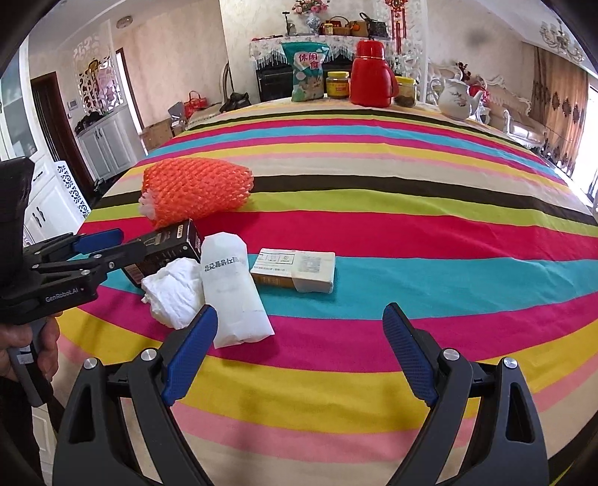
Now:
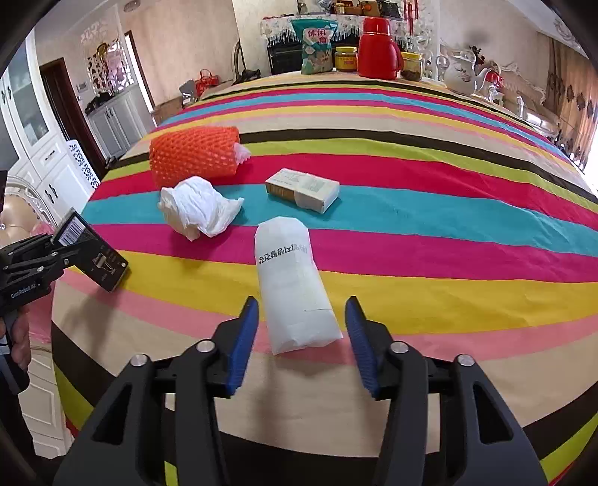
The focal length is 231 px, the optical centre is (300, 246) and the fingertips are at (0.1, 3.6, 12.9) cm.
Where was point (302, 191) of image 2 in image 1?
[301, 276]
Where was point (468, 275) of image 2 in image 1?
[477, 355]
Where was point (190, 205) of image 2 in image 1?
[180, 307]
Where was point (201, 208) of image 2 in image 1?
[192, 306]
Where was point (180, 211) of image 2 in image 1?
[170, 316]
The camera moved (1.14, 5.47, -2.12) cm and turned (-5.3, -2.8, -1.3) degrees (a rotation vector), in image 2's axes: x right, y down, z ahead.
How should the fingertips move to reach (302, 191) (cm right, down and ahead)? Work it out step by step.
In image 1: (301, 276)
Lens distortion: small
Corrected for the turn = (301, 276) rotated by (5.3, 2.8, 1.3) degrees = (312, 255)
Disparity in y = 255 − 191 = 64 px
Pixels from centre = 255 − 246 = 9 px
Depth = (focal length × move down − pixels from centre × move ahead) ÷ disparity = (231 × 5.47 − 9 × (-2.12)) ÷ 64 = (1263.57 − (-19.08)) ÷ 64 = 1282.65 ÷ 64 = 20.0 cm
Right of the camera = (x − centre x) × depth ÷ focal length = (302 − 300) × 20.0 ÷ 231 = 0.2 cm
Down from the camera = (y − centre y) × depth ÷ focal length = (191 − 246) × 20.0 ÷ 231 = -4.8 cm
Offset = (right, down, depth) − fingertips = (0.2, -4.8, 20.0) − (0.1, 3.6, 12.9) = (0.1, -8.4, 7.1) cm
Between the fingers? no
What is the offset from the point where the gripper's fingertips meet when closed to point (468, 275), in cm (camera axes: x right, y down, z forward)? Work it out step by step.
In image 1: (477, 355)
Lens distortion: too large to triangulate
Depth by eye ≈ 14.9 cm
Right of the camera ≈ 13.5 cm
Down from the camera ≈ 2.3 cm
Offset = (right, down, depth) − fingertips = (13.5, 2.3, 14.9) − (0.1, 3.6, 12.9) = (13.4, -1.3, 2.0) cm
Between the fingers? no
